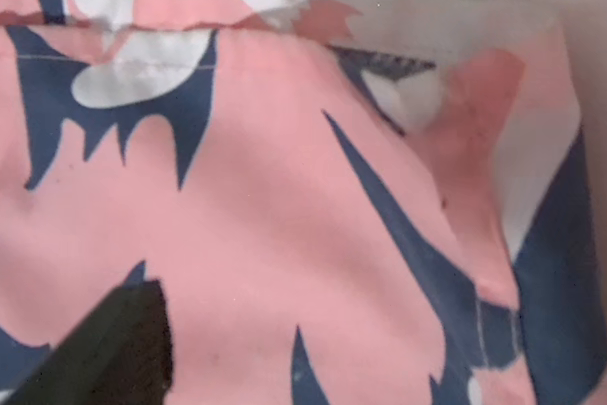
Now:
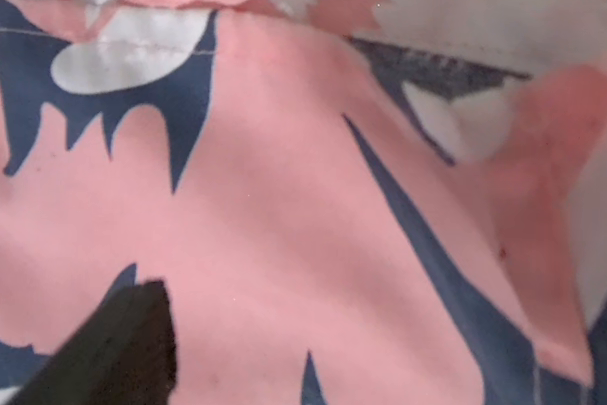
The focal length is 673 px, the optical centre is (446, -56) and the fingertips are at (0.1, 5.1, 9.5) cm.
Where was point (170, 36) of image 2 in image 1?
[177, 55]
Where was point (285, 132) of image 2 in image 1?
[276, 132]
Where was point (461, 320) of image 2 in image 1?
[422, 277]
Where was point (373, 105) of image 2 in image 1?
[347, 99]
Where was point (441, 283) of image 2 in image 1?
[406, 248]
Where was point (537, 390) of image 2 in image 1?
[479, 321]
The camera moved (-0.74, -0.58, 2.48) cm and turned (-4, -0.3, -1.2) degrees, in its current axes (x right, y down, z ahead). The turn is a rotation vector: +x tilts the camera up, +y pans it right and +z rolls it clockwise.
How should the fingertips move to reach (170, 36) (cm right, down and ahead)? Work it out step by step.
Match in image 1: (177, 55)
Lens distortion: small
Corrected for the turn = (177, 55) rotated by (4, 0.3, 1.2) degrees = (182, 1)
Disparity in y = 1 - 36 = -35 px
Pixels from centre = 1 - (-56) = 57 px
Depth = (focal length * move down - pixels from centre * move ahead) / disparity = (673 * (-0.58) - 57 * 2.48) / (-35) = (-390.34 - 141.36) / (-35) = -531.7 / (-35) = 15.2 cm
Right of the camera: about -6.2 cm
Down from the camera: about 1.9 cm
From the fingertips = (right, down, depth) - fingertips = (-6.2, 1.9, 15.2) - (0.1, 5.1, 9.5) = (-6.3, -3.2, 5.7) cm
Between the fingers? no
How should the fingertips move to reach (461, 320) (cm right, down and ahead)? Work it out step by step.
Match in image 1: (422, 277)
Lens distortion: small
Corrected for the turn = (422, 277) rotated by (4, 0.3, 1.2) degrees = (420, 220)
Disparity in y = 220 - 320 = -100 px
Pixels from centre = 220 - (-56) = 276 px
Depth = (focal length * move down - pixels from centre * move ahead) / disparity = (673 * (-0.58) - 276 * 2.48) / (-100) = (-390.34 - 684.48) / (-100) = -1074.82 / (-100) = 10.7 cm
Right of the camera: about 0.2 cm
Down from the camera: about 5.6 cm
From the fingertips = (right, down, depth) - fingertips = (0.2, 5.6, 10.7) - (0.1, 5.1, 9.5) = (0.1, 0.5, 1.2) cm
Between the fingers? maybe
